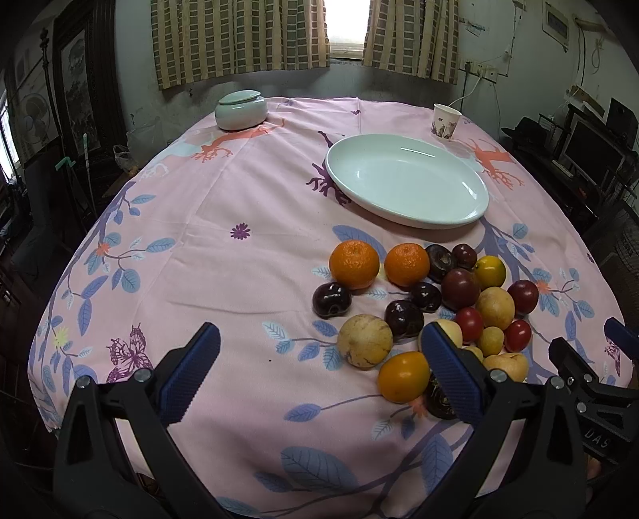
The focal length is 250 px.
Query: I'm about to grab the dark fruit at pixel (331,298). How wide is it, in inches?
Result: ~1.3 in
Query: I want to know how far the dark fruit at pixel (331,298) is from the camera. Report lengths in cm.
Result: ~20.3 cm
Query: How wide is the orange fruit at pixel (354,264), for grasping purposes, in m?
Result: ~0.045 m
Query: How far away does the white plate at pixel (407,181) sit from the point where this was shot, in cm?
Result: ~35.6 cm
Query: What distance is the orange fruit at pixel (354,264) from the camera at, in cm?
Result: ~21.1 cm
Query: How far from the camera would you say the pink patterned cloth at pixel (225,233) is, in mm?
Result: ~286 mm
